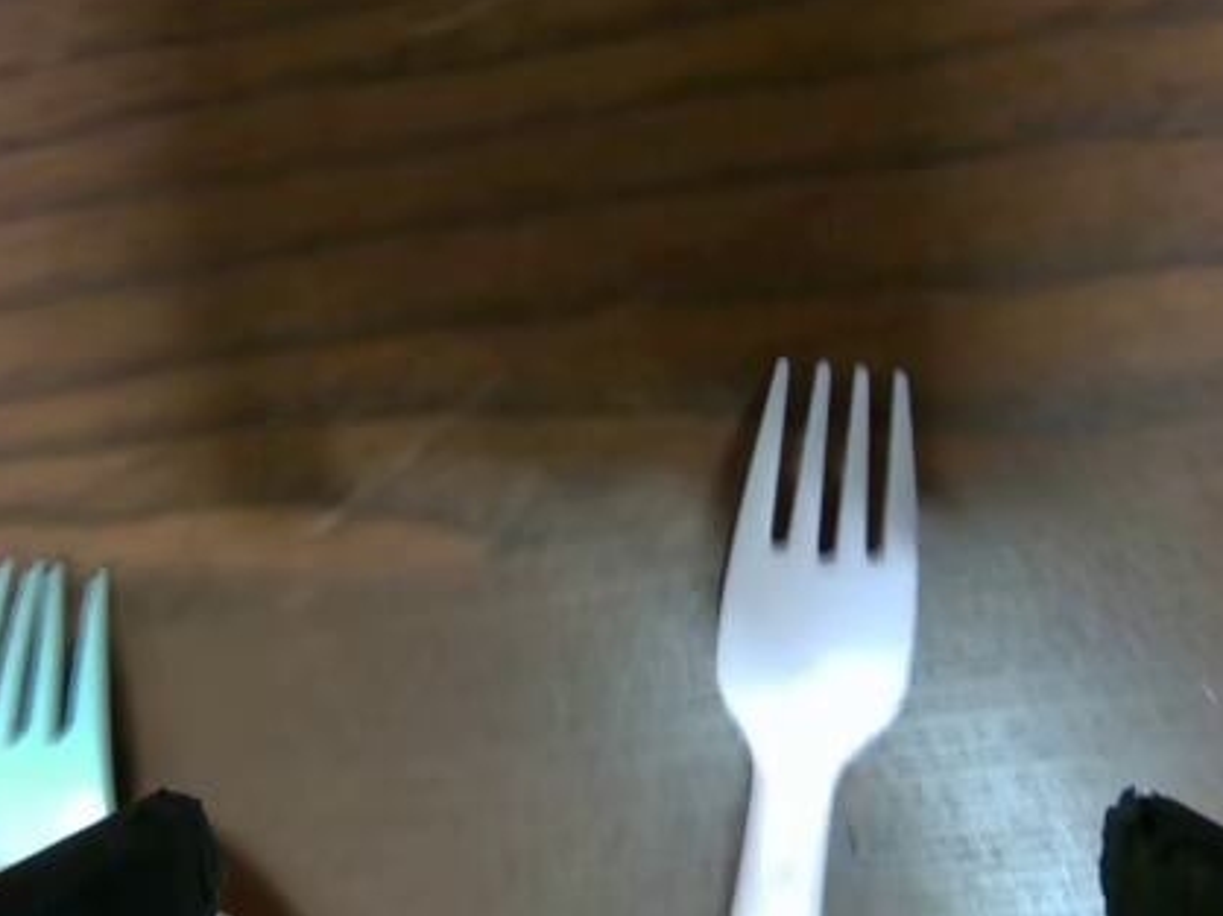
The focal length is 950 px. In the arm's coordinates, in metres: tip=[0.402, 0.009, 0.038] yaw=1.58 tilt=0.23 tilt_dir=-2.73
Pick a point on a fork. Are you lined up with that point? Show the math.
Fork: at (811, 607)
Going straight down, the gripper lands at: (671, 666)
Gap right in the picture: about 0.019 m
Gap up in the picture: about 0.014 m
Picture right, in the arm's axes = (cos(yaw), sin(yaw)) = (cos(1.58), sin(1.58)) = (-0.009, 1.000)
Picture up, in the arm's axes = (-sin(yaw), cos(yaw)) = (-1.000, -0.009)
Move = gap right * picture right + gap up * picture up = 0.019 * (-0.009, 1.000) + 0.014 * (-1.000, -0.009) = (-0.014, 0.019) m
New position = tip + move = (0.402, 0.009) + (-0.014, 0.019) = (0.388, 0.028) m
Distance to move = sqrt((-0.014)^2 + 0.019^2) = 0.024 m
Lined up (within 0.02 m)? 0.024 >= 0.02, so no
